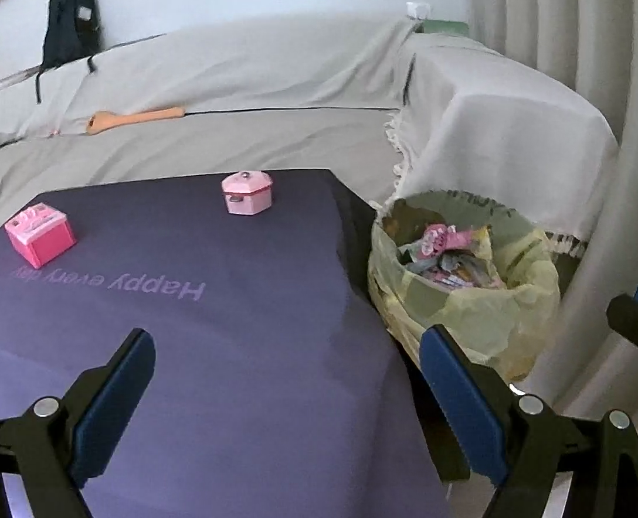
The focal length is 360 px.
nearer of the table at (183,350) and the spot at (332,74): the table at (183,350)
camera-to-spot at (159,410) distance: 22.2 cm
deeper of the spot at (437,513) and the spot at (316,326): the spot at (316,326)
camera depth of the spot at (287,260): 36.6 cm
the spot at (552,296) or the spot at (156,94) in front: the spot at (552,296)
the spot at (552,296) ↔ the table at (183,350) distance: 34.7 cm
